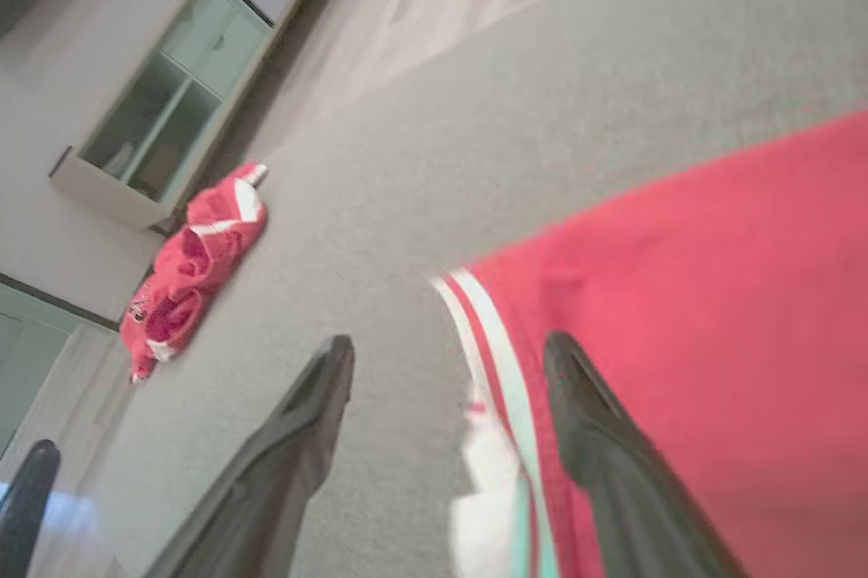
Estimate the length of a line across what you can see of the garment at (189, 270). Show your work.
Actual span ≈ 25.1 cm
Edges: (132, 358), (259, 165)
Span in the image = sqrt((259 - 132)^2 + (358 - 165)^2) = 231 px
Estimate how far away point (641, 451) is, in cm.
7.3
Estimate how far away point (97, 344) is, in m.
2.137
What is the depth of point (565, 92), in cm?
24.0
